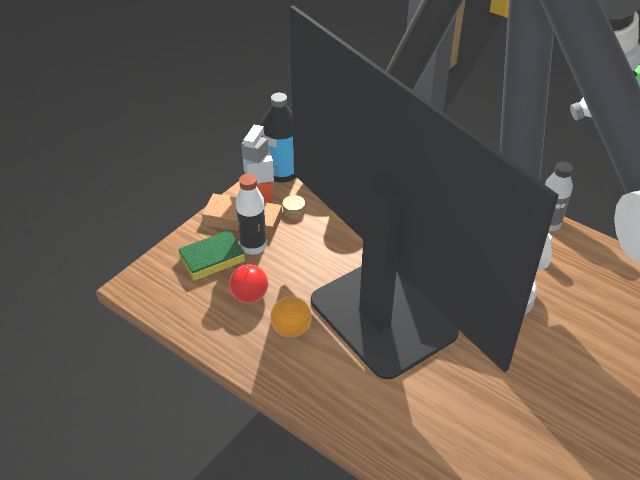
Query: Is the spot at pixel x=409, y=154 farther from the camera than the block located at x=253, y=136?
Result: nope
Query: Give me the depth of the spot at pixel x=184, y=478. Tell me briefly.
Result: The depth is 189 centimetres.
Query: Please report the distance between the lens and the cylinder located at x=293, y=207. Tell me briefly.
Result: About 148 centimetres.
